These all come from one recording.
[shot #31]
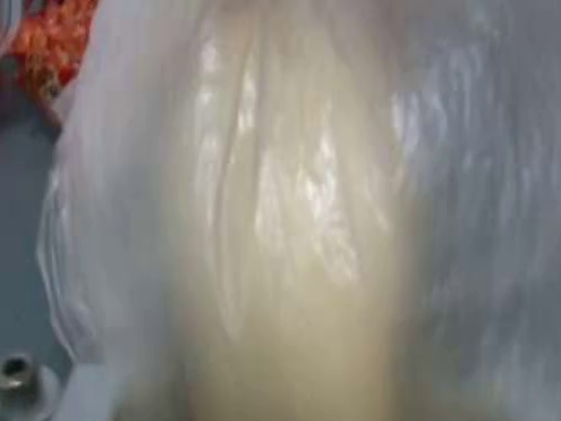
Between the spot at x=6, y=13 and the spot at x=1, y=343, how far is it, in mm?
78
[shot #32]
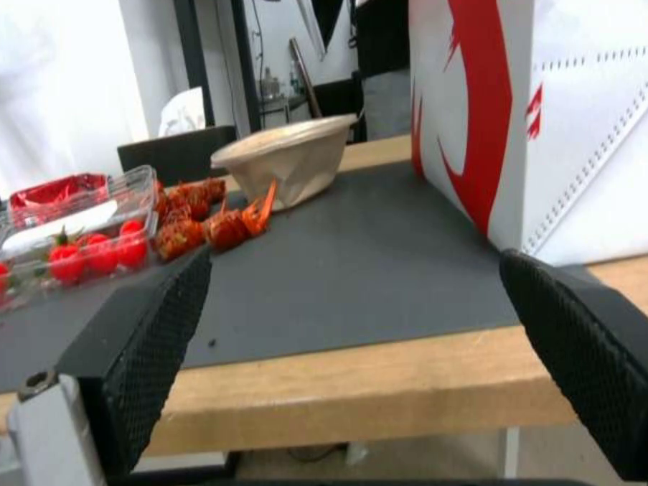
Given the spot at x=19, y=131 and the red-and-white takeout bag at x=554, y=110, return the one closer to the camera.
red-and-white takeout bag at x=554, y=110
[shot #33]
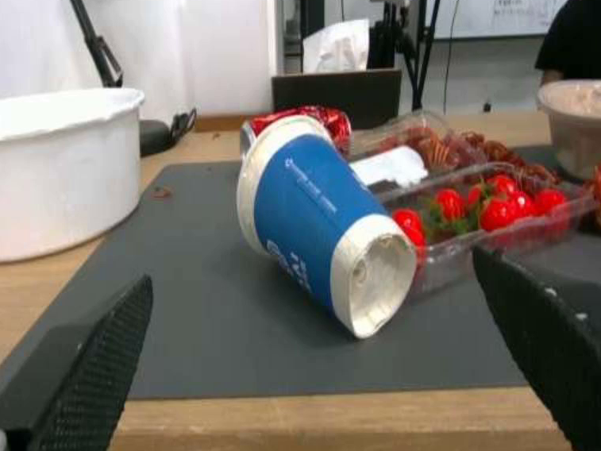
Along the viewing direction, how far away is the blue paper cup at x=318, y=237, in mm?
230
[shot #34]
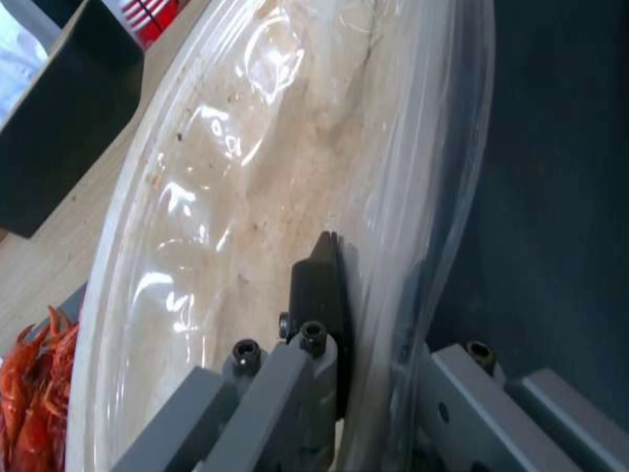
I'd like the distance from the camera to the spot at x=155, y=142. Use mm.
155
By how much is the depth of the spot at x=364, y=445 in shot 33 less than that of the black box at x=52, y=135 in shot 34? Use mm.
166
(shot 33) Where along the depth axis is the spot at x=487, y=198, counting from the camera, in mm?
328
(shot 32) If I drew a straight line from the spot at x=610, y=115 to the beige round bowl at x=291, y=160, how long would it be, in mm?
288
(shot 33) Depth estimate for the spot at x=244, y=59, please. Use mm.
716
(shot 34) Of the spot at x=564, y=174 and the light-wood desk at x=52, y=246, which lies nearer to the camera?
spot at x=564, y=174
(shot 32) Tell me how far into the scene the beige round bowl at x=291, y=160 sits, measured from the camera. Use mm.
404
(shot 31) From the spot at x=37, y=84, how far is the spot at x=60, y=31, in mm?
14
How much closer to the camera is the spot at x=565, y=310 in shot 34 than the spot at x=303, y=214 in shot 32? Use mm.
311
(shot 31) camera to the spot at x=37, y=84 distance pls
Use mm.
151
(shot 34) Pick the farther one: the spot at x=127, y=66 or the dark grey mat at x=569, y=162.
spot at x=127, y=66
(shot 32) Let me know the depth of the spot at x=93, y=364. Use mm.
69
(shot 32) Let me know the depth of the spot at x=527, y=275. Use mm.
106
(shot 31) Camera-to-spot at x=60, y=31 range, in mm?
146
